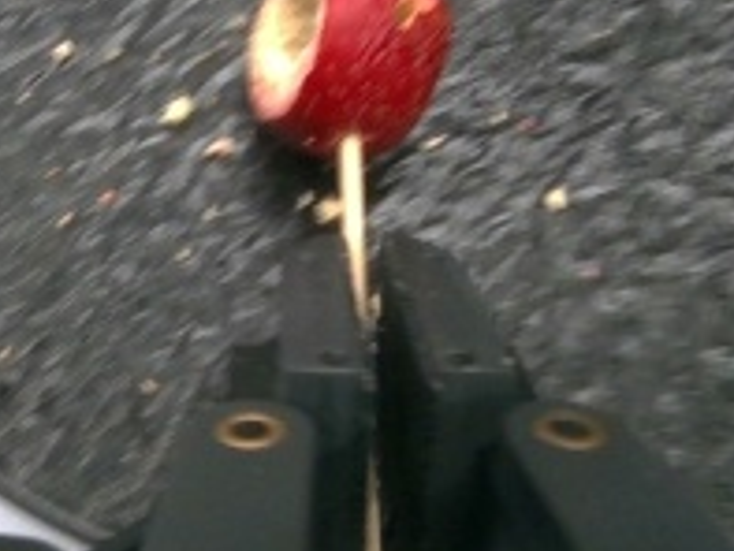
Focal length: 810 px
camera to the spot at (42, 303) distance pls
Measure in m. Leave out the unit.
0.108
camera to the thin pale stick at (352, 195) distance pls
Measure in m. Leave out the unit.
0.103
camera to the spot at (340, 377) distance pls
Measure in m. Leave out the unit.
0.075
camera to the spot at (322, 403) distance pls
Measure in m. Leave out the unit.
0.075
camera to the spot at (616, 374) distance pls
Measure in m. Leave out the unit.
0.119
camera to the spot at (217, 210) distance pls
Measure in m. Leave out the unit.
0.122
